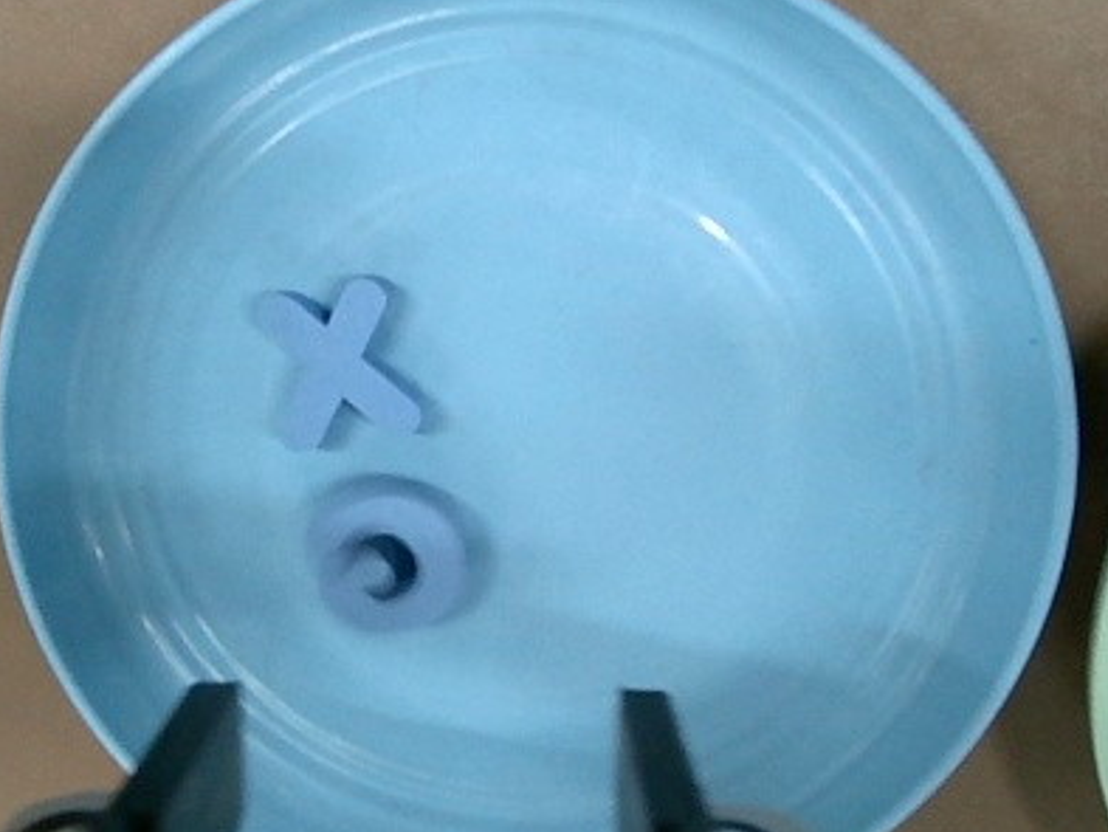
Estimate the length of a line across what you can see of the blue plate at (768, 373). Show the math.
True span ~ 19.6 cm
Edges: (27, 605), (1038, 249)
Apparent span = sqrt((1038 - 27)**2 + (605 - 249)**2) = 1072 px
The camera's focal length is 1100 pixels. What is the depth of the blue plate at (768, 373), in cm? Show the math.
Distance from the camera = focal length * true span / apparent span = 1100 * 19.6 / 1072 = 20.1 cm
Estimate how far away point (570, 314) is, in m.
0.214
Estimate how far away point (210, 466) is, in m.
0.224
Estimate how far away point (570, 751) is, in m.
0.234
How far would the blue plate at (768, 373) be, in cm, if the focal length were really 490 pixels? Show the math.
Distance from the camera = focal length * true span / apparent span = 490 * 19.6 / 1072 = 9.0 cm
